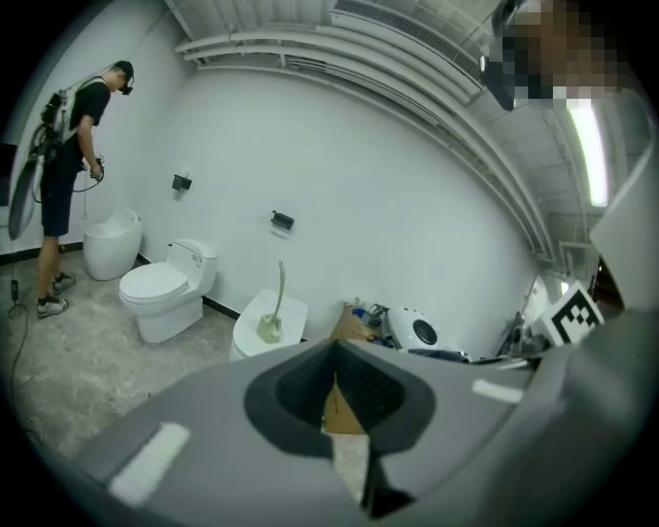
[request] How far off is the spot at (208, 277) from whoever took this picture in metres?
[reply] 1.02 meters
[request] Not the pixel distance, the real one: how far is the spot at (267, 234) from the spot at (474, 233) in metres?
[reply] 2.23 meters
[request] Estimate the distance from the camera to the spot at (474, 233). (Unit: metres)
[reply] 1.43 meters
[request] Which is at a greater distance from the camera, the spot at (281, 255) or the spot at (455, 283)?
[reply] The spot at (455, 283)
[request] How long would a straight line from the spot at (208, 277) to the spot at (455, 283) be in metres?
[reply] 2.44 meters
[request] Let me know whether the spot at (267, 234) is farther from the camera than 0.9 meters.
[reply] Yes
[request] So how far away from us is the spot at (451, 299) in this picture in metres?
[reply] 1.54 meters
